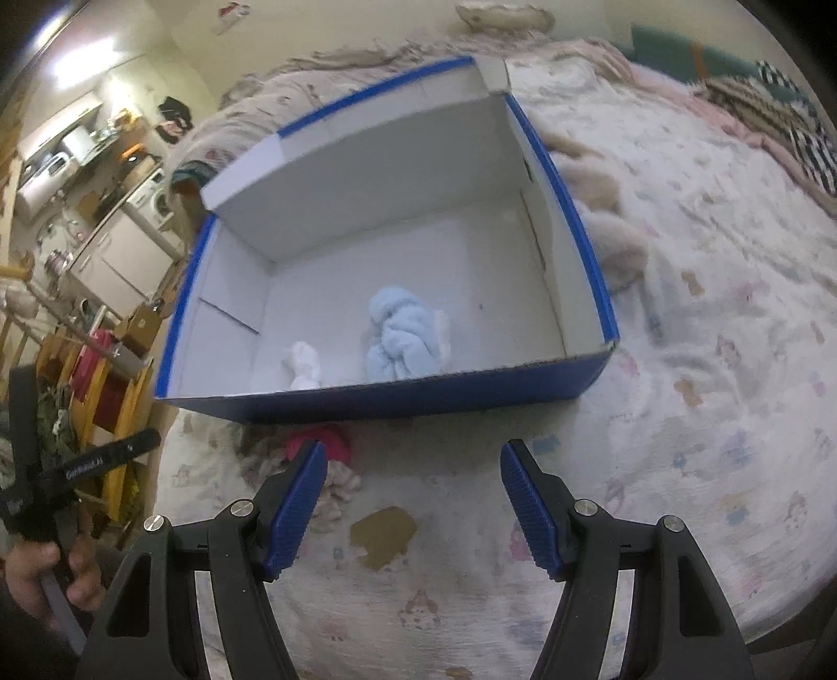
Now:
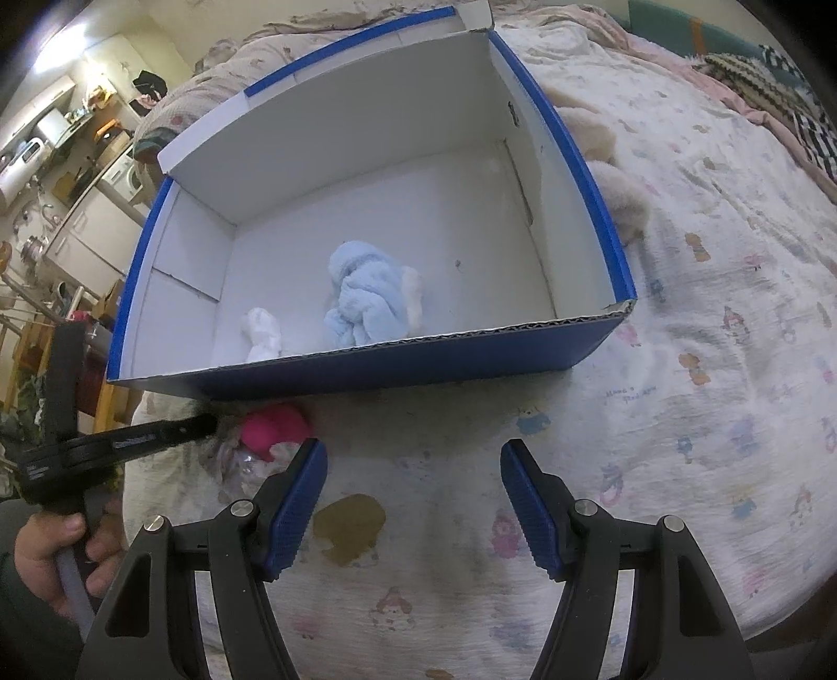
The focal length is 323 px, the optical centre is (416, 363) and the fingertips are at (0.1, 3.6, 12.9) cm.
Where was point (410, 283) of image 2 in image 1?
[441, 324]
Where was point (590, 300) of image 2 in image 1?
[589, 339]
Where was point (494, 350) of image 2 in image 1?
[509, 383]
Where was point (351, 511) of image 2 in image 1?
[384, 522]
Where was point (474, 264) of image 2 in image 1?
[495, 307]
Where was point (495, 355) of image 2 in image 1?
[511, 387]
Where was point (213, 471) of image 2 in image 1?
[254, 485]
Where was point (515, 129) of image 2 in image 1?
[530, 183]
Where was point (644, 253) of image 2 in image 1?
[644, 292]
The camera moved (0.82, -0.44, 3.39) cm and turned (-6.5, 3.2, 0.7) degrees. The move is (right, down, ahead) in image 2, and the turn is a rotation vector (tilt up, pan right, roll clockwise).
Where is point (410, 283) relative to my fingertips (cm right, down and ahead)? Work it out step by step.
Same point in image 1: (441, 324)
Lens distortion: too large to triangulate
Estimated depth ≈ 20.3 cm
Right of the camera = (x - centre x) · depth / focal length = (410 - 416) · 20.3 / 323 = -0.4 cm
Down from the camera = (y - centre y) · depth / focal length = (283 - 363) · 20.3 / 323 = -5.0 cm
From the fingertips = (right, down, depth) - fingertips = (-0.4, -5.0, 20.3) - (0.1, 3.6, 12.9) = (-0.5, -8.6, 7.4) cm
Would closing now pinch that exact spot? no
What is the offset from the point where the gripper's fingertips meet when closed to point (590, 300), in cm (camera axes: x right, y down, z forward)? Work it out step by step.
Same point in image 1: (589, 339)
Lens distortion: large, but it has little effect on this depth
With the camera's turn undone = (589, 339) rotated by (6.5, -3.2, -0.7) degrees = (568, 301)
Parallax in x = 568 - 590 = -22 px
Pixels from centre = 568 - 416 = 152 px
Depth = (focal length · move right - pixels from centre · move ahead) / parallax = (323 · 0.82 - 152 · 3.39) / (-22) = (264.86 - 515.28) / (-22) = -250.42 / (-22) = 11.4 cm
Right of the camera ≈ 7.0 cm
Down from the camera ≈ -2.5 cm
From the fingertips = (right, down, depth) - fingertips = (7.0, -2.5, 11.4) - (0.1, 3.6, 12.9) = (6.9, -6.1, -1.5) cm
Would closing now pinch that exact spot? no
